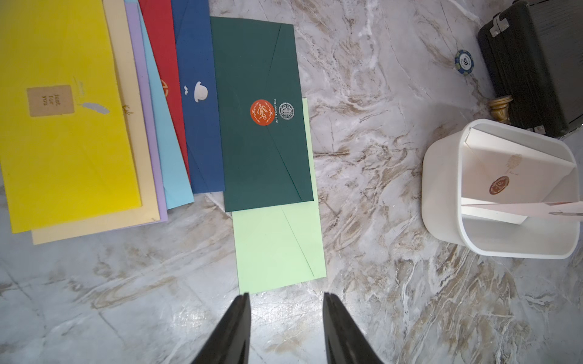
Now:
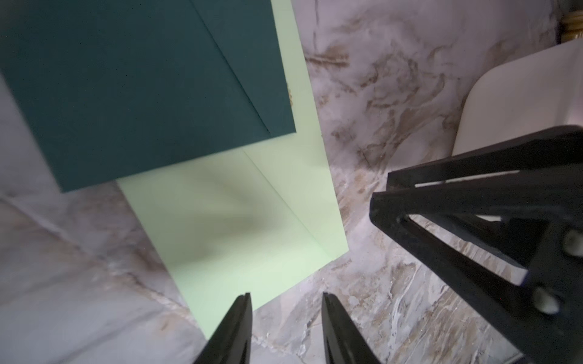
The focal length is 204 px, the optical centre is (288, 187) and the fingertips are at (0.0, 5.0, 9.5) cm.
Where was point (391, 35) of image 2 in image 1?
[369, 137]
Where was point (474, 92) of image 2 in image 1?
[427, 155]
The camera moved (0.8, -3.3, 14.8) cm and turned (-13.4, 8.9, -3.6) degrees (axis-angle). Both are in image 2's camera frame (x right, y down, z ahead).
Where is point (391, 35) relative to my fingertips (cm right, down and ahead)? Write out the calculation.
Match in image 1: (369, 137)
Lens distortion: small
Without the rotation = (369, 137) rotated by (13.4, -8.9, 3.6) degrees = (344, 91)
Shift in y = 91 - 35 = 56 px
Pixels from centre = 91 - 187 = -96 px
Depth = (focal length · move down - pixels from centre · move ahead) / shift = (204 · (-3.3) - (-96) · 14.8) / 56 = (-673.2 - (-1420.8)) / 56 = 747.6 / 56 = 13.3 cm
Right of the camera ≈ 6.7 cm
Down from the camera ≈ -9.3 cm
From the fingertips = (right, down, depth) - fingertips = (6.7, -9.3, 13.3) - (0.0, 5.0, 9.5) = (6.7, -14.3, 3.8) cm
Would closing now pinch that exact spot? no
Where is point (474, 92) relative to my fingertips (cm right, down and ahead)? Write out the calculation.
Match in image 1: (427, 155)
Lens distortion: small
Without the rotation = (427, 155) rotated by (13.4, -8.9, 3.6) degrees = (394, 116)
Shift in x = 394 - 474 = -80 px
Pixels from centre = 394 - 288 = 106 px
Depth = (focal length · move right - pixels from centre · move ahead) / shift = (204 · 0.8 - 106 · 14.8) / (-80) = (163.2 - 1568.8) / (-80) = -1405.6 / (-80) = 17.6 cm
Right of the camera ≈ 16.0 cm
Down from the camera ≈ -7.7 cm
From the fingertips = (right, down, depth) - fingertips = (16.0, -7.7, 17.6) - (0.0, 5.0, 9.5) = (16.0, -12.7, 8.1) cm
Would closing now pinch that exact spot? no
